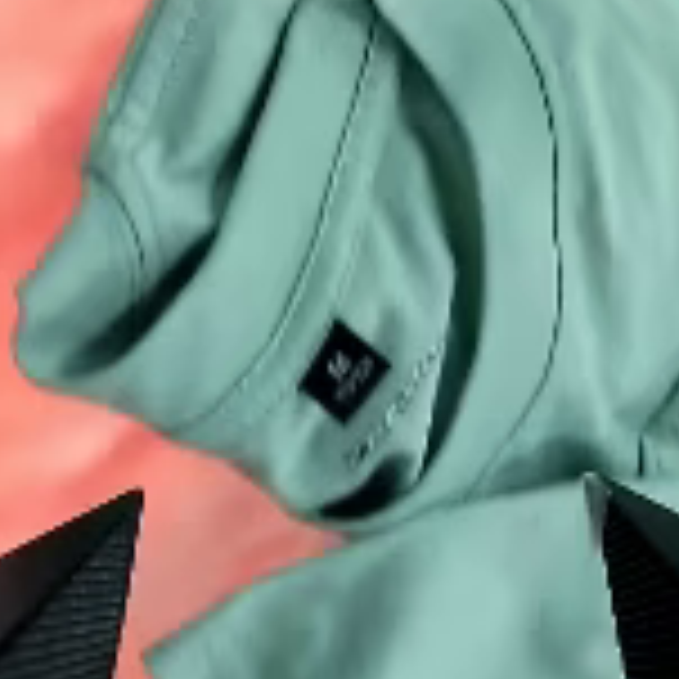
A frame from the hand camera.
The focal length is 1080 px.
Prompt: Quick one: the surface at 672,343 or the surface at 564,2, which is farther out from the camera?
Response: The surface at 672,343.

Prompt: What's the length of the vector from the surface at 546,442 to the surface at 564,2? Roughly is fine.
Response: Best guess: 128mm.

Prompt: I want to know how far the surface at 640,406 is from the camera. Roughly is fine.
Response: Approximately 350mm.

